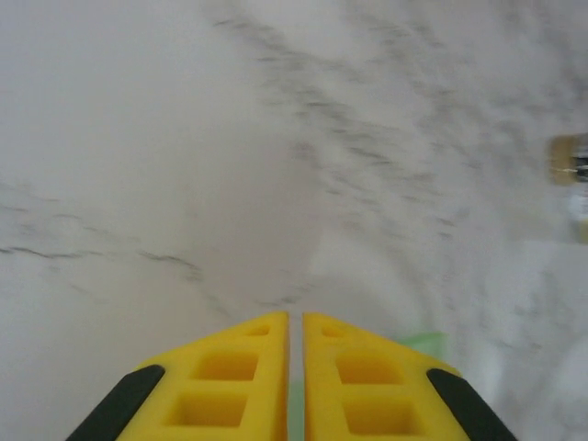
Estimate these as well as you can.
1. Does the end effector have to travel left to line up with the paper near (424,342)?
Nope.
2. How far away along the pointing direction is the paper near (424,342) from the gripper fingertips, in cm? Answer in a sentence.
Depth-wise, along the approach, the paper near (424,342) lies in front of the fingers by 6.1 centimetres.
